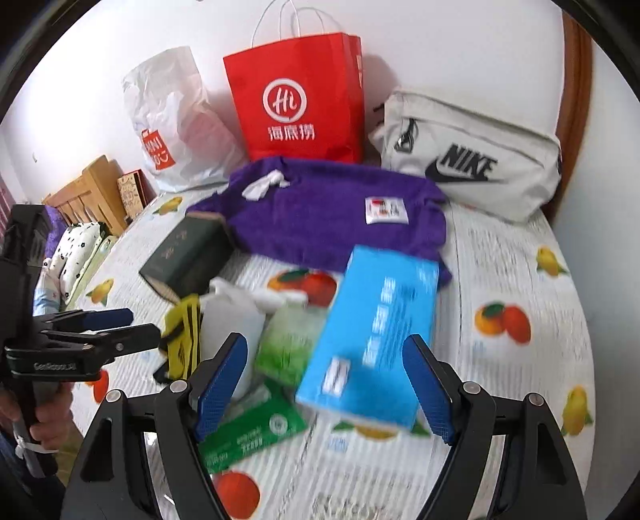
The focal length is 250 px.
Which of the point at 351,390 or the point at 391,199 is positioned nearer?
the point at 351,390

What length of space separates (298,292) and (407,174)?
0.265 m

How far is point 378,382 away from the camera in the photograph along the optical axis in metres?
0.157

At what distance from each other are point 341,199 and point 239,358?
1.099 ft

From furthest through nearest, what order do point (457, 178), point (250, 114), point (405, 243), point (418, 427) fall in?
point (250, 114)
point (457, 178)
point (405, 243)
point (418, 427)

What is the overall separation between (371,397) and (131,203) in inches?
40.99

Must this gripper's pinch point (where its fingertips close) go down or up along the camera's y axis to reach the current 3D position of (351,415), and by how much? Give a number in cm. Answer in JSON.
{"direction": "down", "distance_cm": 6.1}

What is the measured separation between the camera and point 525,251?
11.45 inches

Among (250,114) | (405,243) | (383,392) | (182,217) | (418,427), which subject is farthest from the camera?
(182,217)

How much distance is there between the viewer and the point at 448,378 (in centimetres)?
7.6

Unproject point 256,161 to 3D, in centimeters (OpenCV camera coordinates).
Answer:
(-13.7, -22.1, 44.4)

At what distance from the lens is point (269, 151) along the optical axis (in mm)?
447

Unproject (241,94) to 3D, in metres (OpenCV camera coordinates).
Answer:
(-0.158, -0.334, 0.355)

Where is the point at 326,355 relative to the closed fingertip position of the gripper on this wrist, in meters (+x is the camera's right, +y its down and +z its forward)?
(0.000, 0.025, 0.047)

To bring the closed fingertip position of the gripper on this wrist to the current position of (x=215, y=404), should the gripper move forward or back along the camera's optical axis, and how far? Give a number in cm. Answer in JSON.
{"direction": "back", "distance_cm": 5.6}

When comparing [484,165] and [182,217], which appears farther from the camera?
[182,217]

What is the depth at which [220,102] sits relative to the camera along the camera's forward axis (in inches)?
18.06

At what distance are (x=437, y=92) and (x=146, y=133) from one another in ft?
1.808

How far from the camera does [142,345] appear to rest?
135 mm

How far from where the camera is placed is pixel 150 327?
145 mm

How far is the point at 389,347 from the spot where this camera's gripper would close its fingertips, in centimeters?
6.6

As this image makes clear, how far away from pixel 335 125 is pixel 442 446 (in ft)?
1.517

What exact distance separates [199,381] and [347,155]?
427 millimetres

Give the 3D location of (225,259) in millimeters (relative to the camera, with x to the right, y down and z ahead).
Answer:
(-137, -17, 318)

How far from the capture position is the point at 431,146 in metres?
0.330

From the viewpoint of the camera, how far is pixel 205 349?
0.187 meters

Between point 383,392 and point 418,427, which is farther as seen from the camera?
point 418,427
